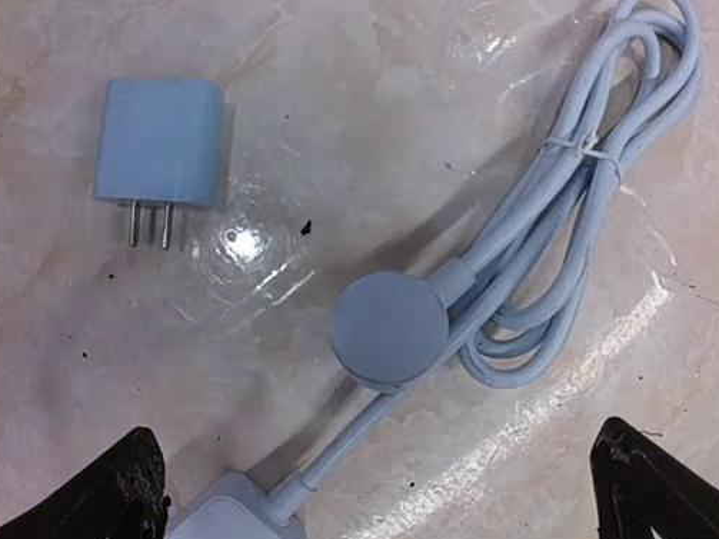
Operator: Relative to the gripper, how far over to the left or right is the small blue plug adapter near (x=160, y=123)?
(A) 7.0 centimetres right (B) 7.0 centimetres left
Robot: (B) 7.0 centimetres left
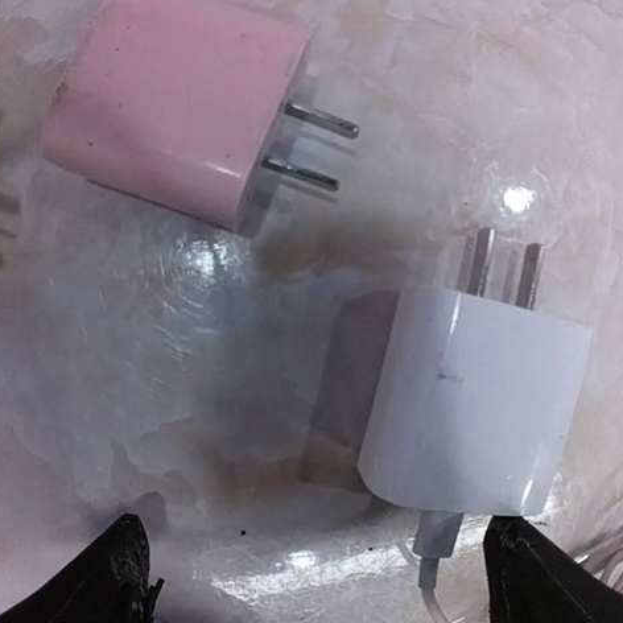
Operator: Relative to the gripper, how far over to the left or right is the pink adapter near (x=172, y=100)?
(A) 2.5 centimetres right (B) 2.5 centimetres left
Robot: (B) 2.5 centimetres left
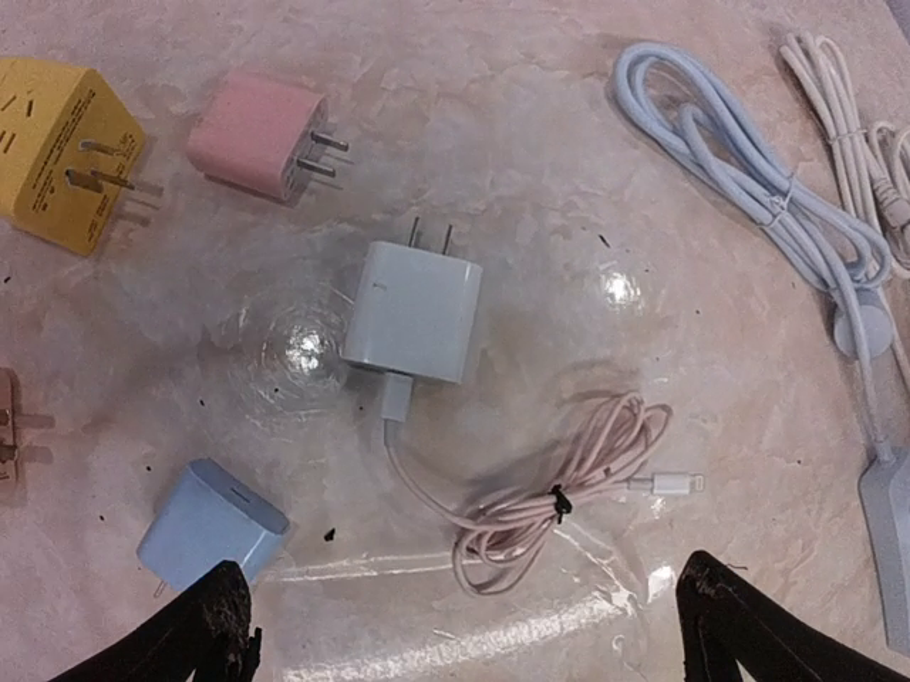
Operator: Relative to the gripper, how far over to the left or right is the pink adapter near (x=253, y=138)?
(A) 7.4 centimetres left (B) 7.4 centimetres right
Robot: (A) 7.4 centimetres left
